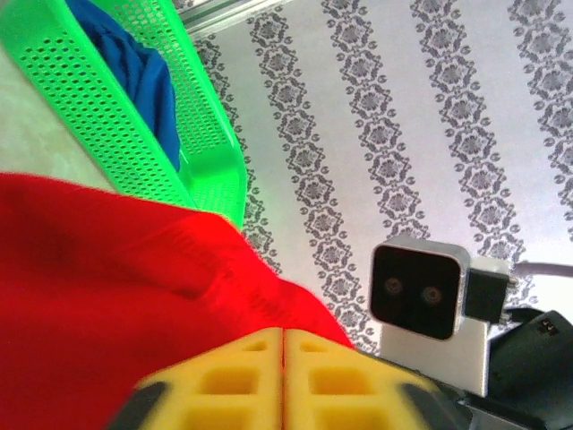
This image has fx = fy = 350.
**In this gripper-camera view, which is farther from the fingertips: the basket at pixel (42, 36) or the dark blue garment at pixel (138, 66)?**
the dark blue garment

**What is the depth of the red cloth at pixel (122, 287) relative to the dark blue garment at pixel (138, 66), as seen from the camera: farther or closer?**
closer

**On screen, must the basket at pixel (42, 36) move down or up to reach the red cloth at pixel (122, 287)?**
down

**Tell me which way the red cloth at pixel (122, 287) should move sideways to be centred in the frame.**
right

